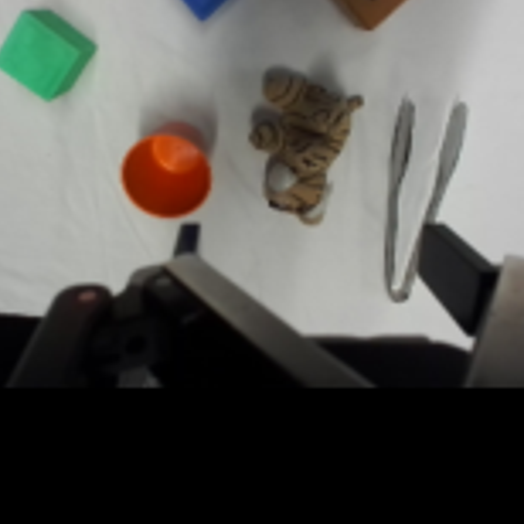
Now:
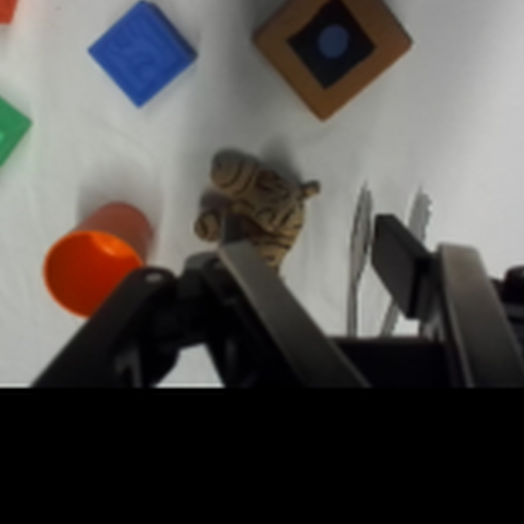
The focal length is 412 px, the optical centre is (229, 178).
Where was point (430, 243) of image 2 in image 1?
[466, 155]
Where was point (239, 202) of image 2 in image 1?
[290, 114]
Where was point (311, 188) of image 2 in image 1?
[355, 102]
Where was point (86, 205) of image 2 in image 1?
[147, 125]
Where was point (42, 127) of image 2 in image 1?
[106, 52]
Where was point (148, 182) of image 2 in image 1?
[203, 101]
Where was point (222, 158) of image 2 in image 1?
[273, 74]
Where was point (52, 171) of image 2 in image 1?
[116, 93]
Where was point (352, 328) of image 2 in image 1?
[389, 236]
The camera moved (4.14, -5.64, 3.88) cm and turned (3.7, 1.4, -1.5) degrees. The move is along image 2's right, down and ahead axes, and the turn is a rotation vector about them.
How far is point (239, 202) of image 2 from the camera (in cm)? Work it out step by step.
In image 1: (290, 114)
Lens distortion: small
With the camera's turn undone = (290, 114) rotated by (-3.7, -1.4, 1.5) degrees = (281, 143)
Parallax in y = 143 - 202 = -59 px
Pixels from centre = 143 - 178 = -35 px
Depth = (focal length * move down - pixels from centre * move ahead) / parallax = (412 * (-5.64) - (-35) * 3.88) / (-59) = (-2323.68 - (-135.8)) / (-59) = -2187.88 / (-59) = 37.1 cm
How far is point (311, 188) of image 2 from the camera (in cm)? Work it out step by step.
In image 1: (355, 102)
Lens distortion: small
With the camera's turn undone = (355, 102) rotated by (-3.7, -1.4, 1.5) degrees = (345, 133)
Parallax in y = 133 - 188 = -55 px
Pixels from centre = 133 - 178 = -45 px
Depth = (focal length * move down - pixels from centre * move ahead) / parallax = (412 * (-5.64) - (-45) * 3.88) / (-55) = (-2323.68 - (-174.6)) / (-55) = -2149.08 / (-55) = 39.1 cm
